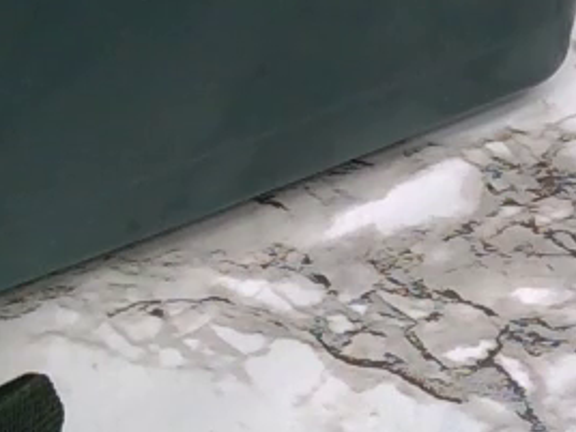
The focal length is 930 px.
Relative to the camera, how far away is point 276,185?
9.32 inches

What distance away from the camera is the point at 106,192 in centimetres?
21.7

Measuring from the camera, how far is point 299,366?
8.46 inches

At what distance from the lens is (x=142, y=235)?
0.773 feet

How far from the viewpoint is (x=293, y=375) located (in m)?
0.214

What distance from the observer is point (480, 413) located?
7.89 inches

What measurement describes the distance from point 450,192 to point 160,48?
0.281ft

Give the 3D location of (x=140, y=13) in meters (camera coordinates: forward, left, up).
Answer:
(0.177, 0.027, 0.037)

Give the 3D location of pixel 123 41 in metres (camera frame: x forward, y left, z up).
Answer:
(0.181, 0.031, 0.033)

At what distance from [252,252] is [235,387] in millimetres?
37

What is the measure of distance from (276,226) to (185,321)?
0.033 m

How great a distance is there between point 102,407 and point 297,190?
73mm

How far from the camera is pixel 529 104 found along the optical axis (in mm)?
246

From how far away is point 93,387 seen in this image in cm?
22.2

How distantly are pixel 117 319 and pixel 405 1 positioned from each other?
0.102 metres

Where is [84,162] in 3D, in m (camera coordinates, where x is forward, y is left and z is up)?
(0.205, 0.043, 0.011)

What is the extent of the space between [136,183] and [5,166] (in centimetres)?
3.1

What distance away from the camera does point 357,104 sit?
22.0 cm
